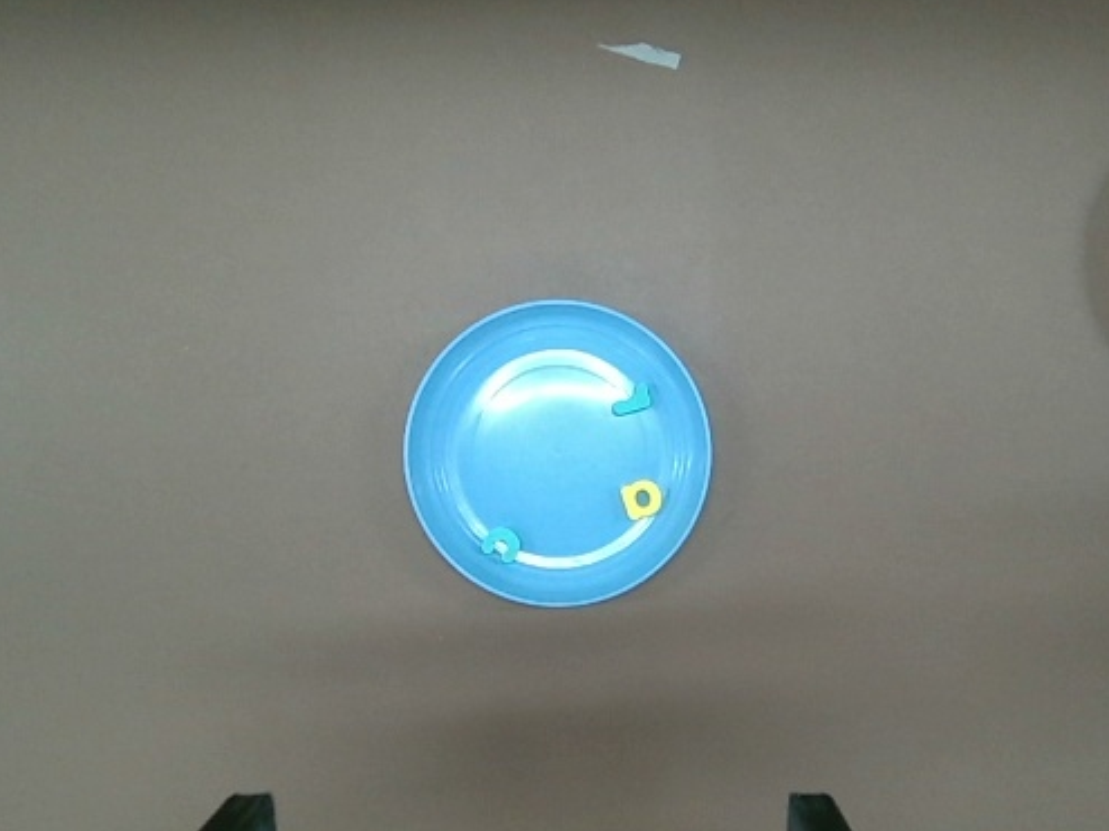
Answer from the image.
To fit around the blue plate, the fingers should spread 197 mm.
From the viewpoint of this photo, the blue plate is 579 mm away.
